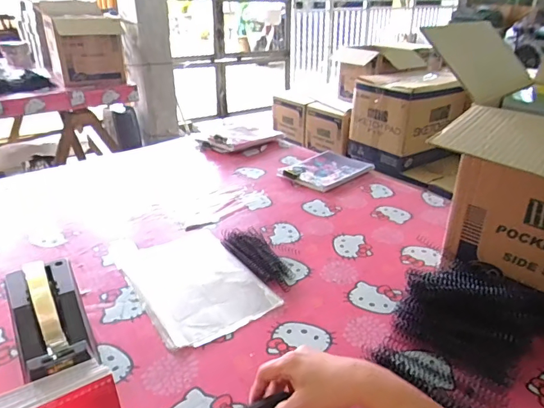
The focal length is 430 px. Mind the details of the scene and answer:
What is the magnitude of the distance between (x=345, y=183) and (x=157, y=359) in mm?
647

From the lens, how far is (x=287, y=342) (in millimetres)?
586

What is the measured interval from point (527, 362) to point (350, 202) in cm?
51.9

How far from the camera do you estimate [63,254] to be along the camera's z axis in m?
0.78

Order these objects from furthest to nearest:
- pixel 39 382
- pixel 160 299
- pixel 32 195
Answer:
pixel 32 195 → pixel 160 299 → pixel 39 382

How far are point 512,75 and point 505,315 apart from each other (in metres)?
0.48

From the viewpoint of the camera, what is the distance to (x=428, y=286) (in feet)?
1.93

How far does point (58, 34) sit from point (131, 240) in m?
1.48

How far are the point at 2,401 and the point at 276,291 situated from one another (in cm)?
37.3

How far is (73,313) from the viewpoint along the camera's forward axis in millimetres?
525

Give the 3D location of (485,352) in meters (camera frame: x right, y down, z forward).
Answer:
(0.271, 0.188, 0.537)

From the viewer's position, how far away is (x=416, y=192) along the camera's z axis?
1019 millimetres

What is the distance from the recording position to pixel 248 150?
4.069ft

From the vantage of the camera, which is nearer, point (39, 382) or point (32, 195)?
point (39, 382)

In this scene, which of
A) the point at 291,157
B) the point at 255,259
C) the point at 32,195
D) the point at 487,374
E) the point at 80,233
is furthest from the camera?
the point at 291,157

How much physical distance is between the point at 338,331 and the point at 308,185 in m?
0.49

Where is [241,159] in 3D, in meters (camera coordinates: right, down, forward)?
(-0.085, -0.123, 1.200)

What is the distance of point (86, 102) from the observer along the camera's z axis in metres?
2.02

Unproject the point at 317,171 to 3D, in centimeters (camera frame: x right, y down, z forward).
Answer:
(12.0, -8.4, 111.5)

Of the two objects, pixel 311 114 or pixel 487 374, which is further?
pixel 311 114

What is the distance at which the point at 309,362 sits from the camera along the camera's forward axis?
1.366ft

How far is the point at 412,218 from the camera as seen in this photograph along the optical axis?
912mm
